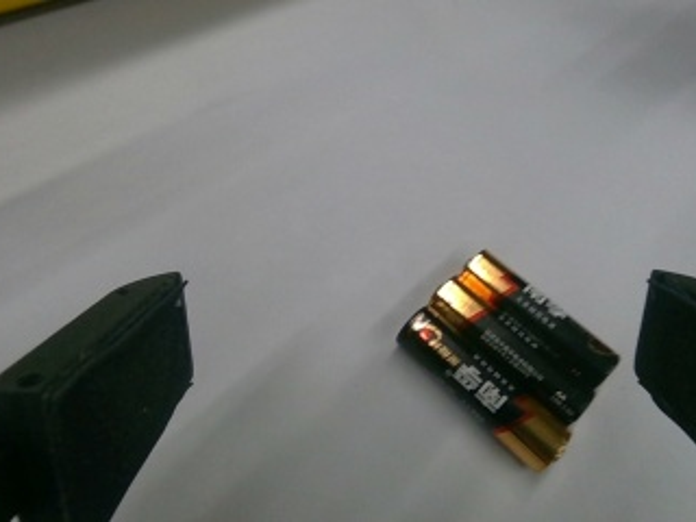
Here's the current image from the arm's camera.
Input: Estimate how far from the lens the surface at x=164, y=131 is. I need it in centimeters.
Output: 18 cm.
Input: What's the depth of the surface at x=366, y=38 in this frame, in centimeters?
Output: It's about 22 cm away.
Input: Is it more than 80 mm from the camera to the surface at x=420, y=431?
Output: Yes.
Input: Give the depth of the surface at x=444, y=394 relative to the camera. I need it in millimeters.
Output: Somewhere near 130 mm.
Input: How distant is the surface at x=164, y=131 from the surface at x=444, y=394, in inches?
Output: Somewhere around 5 in.
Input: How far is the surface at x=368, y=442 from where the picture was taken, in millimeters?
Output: Roughly 121 mm from the viewpoint.
